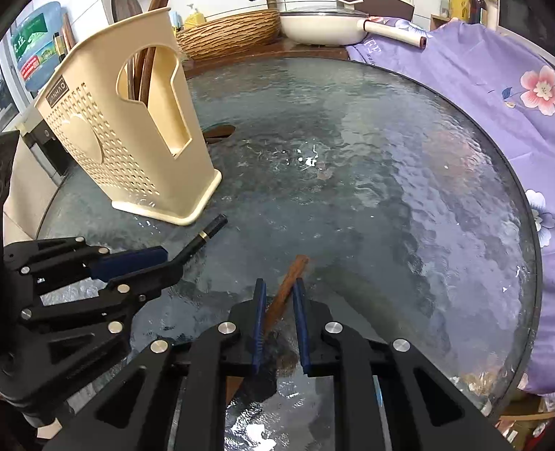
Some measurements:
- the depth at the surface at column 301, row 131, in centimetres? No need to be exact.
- 23 cm.
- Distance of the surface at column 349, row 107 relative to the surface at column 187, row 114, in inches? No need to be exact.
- 8 in.
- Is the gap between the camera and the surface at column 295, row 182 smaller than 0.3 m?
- Yes.
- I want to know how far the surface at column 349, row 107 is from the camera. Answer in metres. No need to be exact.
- 0.25 m.
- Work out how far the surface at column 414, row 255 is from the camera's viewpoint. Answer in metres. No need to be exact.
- 0.13 m.
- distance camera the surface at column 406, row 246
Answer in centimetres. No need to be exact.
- 14 cm.
